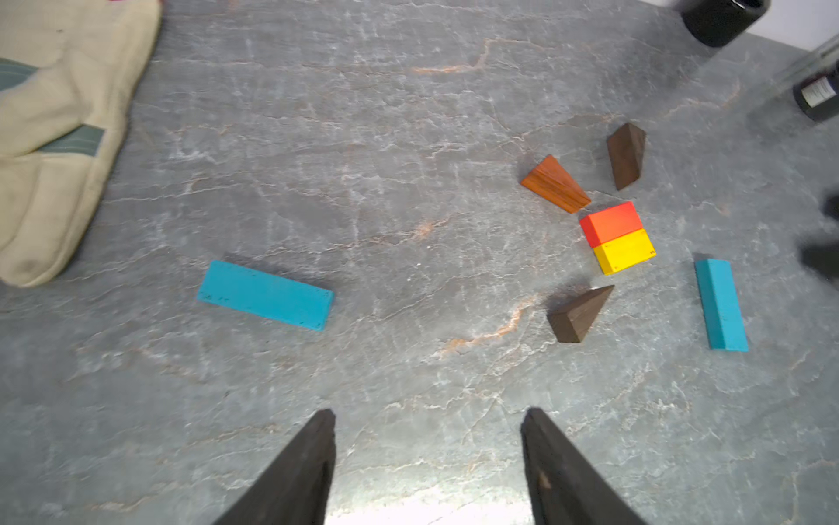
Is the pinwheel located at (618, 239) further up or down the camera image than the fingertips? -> up
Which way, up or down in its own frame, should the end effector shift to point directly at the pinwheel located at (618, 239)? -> down
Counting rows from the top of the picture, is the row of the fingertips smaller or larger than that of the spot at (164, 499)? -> smaller
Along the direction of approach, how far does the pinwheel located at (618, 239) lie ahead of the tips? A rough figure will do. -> around 21 cm
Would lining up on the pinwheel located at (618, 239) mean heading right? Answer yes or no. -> yes
